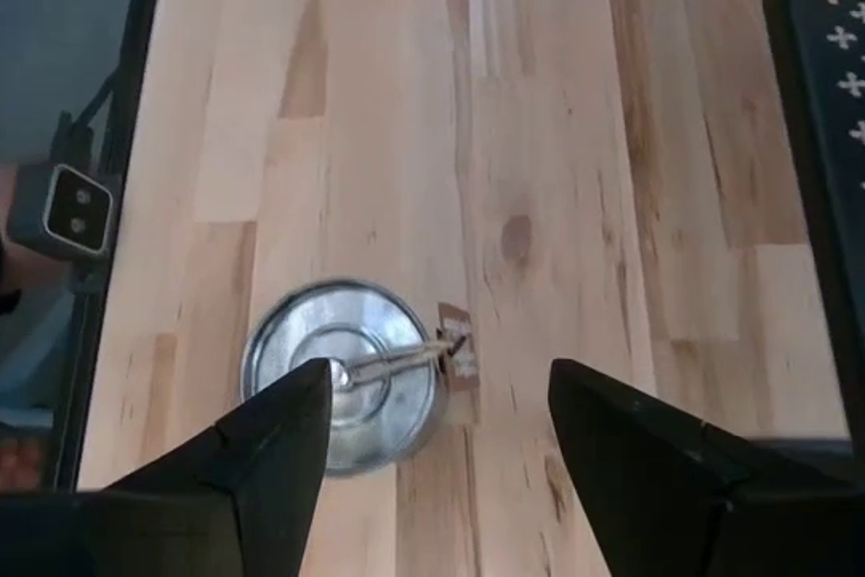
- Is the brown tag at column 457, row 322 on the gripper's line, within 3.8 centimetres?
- nope
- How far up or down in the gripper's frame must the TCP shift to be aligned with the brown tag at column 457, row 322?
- down: 6.2 centimetres
